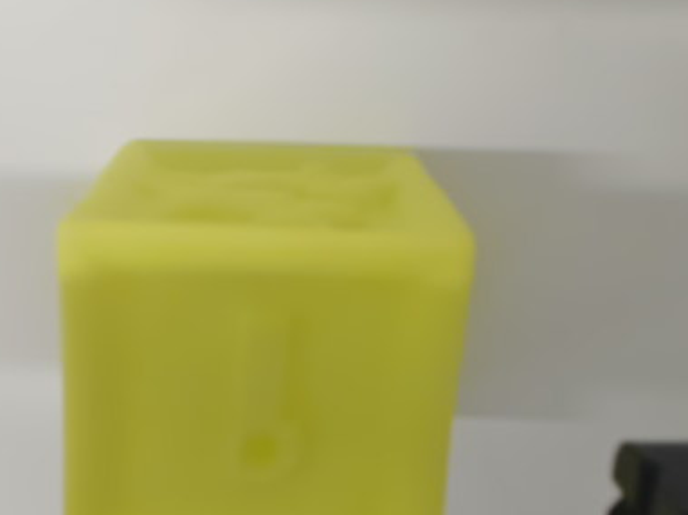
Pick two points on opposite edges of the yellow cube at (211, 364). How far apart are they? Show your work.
Actual span ≈ 5.2 cm
Edge pixels: (65, 360), (456, 371)
Apparent span = √((456 − 65)² + (371 − 360)²) = 391 px
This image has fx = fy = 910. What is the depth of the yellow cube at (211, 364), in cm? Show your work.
Depth = focal length × actual span / apparent span = 910 × 5.2 / 391 = 12.1 cm
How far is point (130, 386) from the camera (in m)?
0.12
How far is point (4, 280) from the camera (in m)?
0.17
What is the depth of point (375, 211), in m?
0.13
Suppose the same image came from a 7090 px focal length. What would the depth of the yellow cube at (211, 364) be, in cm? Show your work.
Depth = focal length × actual span / apparent span = 7090 × 5.2 / 391 = 94.3 cm
